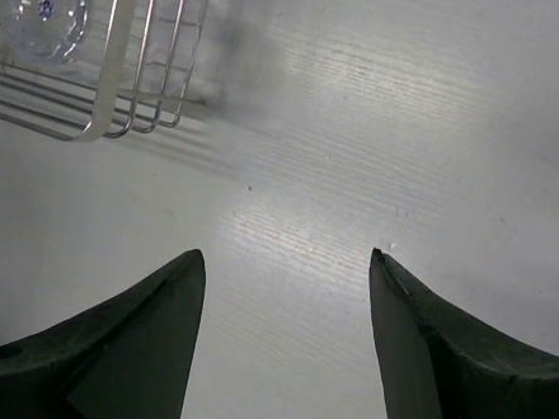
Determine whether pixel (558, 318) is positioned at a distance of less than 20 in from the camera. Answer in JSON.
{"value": true}

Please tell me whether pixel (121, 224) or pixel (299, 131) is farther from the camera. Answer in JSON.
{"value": "pixel (121, 224)"}

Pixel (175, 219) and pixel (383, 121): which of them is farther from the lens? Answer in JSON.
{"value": "pixel (175, 219)"}

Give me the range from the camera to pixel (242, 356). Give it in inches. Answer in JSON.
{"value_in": 14.6}

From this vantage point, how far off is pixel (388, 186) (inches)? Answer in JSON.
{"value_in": 12.1}

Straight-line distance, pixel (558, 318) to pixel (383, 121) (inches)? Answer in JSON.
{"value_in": 5.9}

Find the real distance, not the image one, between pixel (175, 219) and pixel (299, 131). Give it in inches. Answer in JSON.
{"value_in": 4.9}

